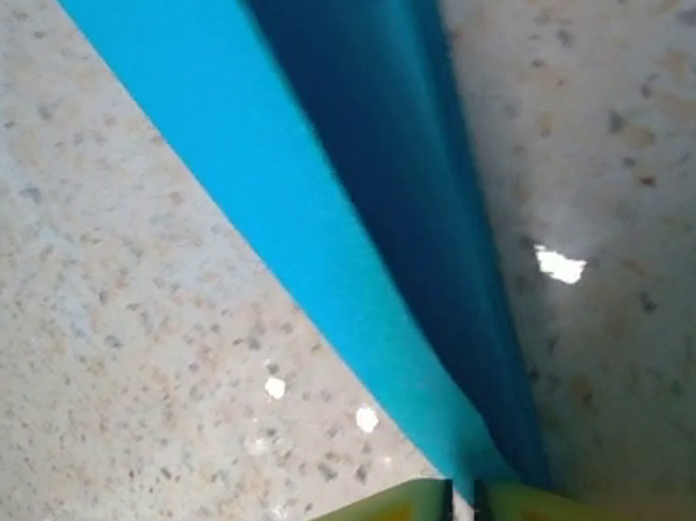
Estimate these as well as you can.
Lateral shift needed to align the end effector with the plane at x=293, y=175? 2.3 centimeters to the left.
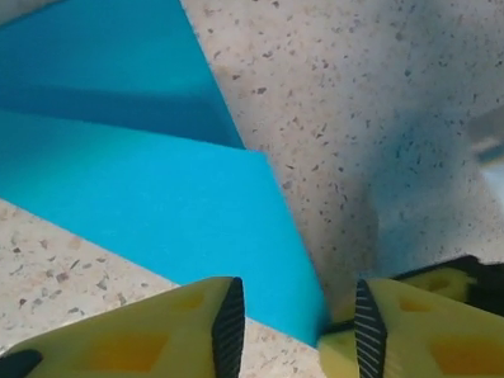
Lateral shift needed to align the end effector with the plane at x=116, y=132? 5.6 centimeters to the left.
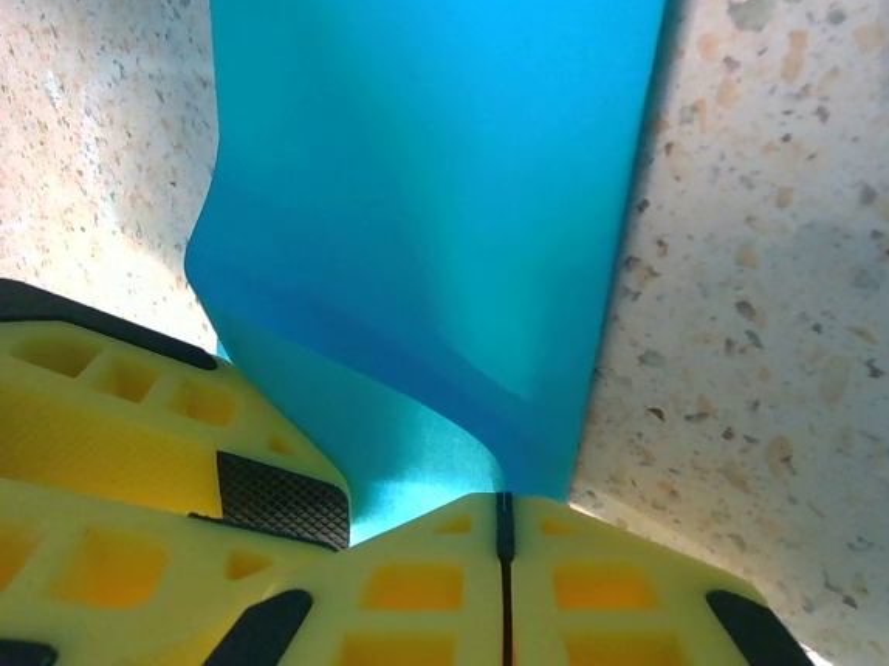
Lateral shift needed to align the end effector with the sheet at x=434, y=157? 1.1 centimeters to the left.
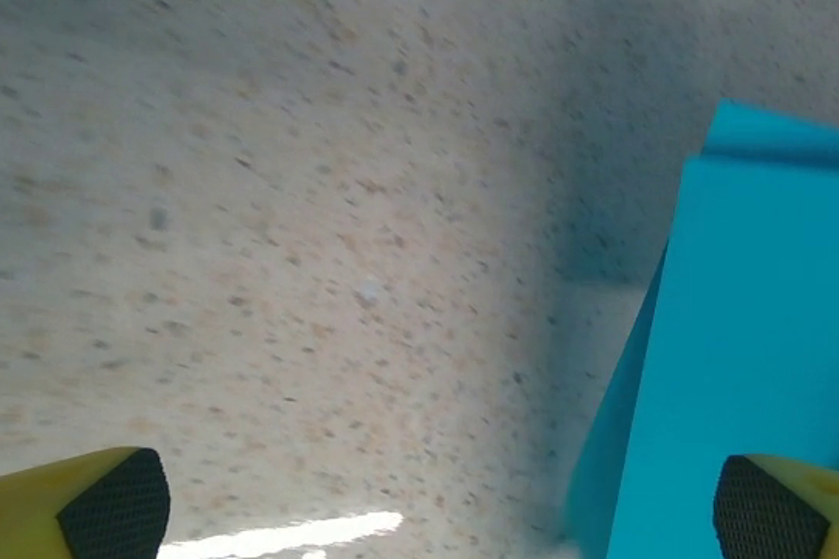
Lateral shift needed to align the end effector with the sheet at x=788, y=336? 9.0 centimeters to the right.
